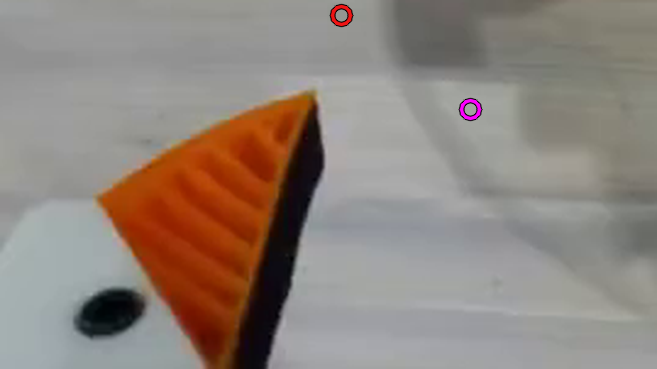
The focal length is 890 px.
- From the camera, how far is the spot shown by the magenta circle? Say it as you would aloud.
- Fifteen inches.
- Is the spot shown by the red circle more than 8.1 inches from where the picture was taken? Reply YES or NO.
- YES.
